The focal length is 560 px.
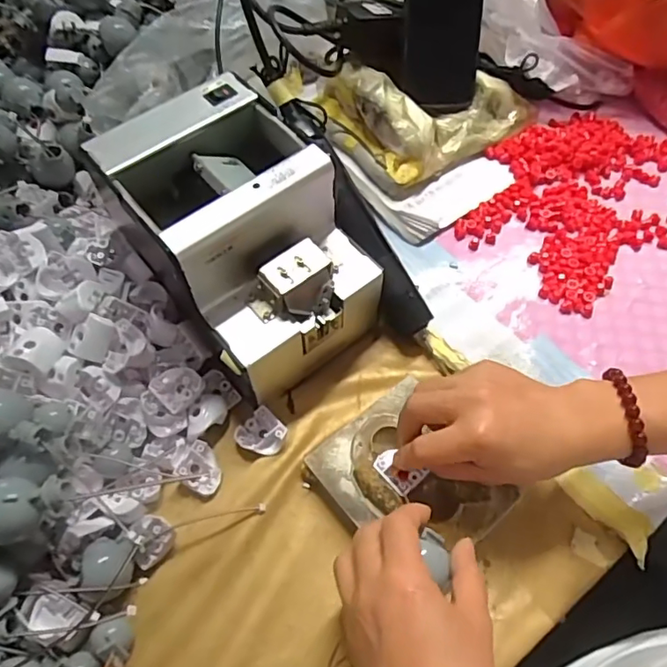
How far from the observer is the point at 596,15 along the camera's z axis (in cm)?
57.7

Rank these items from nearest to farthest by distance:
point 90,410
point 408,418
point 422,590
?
point 422,590 < point 408,418 < point 90,410

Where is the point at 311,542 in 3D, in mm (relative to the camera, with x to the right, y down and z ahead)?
(-16, 145, 386)

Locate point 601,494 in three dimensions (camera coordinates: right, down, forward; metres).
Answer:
(0.190, 0.114, 0.397)

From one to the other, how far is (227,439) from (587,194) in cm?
41.1

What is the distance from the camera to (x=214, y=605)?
0.368 m

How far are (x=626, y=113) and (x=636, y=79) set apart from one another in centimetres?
3.5

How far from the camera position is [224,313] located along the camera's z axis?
391 millimetres

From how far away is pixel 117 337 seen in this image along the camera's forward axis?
407mm

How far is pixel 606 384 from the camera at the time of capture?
0.345 meters

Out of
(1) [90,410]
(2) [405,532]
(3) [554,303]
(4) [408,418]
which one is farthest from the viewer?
(3) [554,303]

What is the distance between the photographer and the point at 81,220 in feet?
1.581

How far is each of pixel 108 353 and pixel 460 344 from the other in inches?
10.70

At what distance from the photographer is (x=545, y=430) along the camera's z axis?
0.321 m

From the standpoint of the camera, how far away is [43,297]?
42.2cm

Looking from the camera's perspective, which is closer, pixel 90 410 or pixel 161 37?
pixel 90 410

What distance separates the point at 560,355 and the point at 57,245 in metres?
0.415

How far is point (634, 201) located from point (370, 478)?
15.09 inches

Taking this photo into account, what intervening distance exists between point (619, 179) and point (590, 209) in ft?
0.202

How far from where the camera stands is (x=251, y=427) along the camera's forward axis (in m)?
0.423

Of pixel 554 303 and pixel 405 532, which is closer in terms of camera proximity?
pixel 405 532

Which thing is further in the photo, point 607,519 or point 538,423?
point 607,519

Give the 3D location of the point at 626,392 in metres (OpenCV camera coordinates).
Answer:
(0.172, 0.034, 0.328)
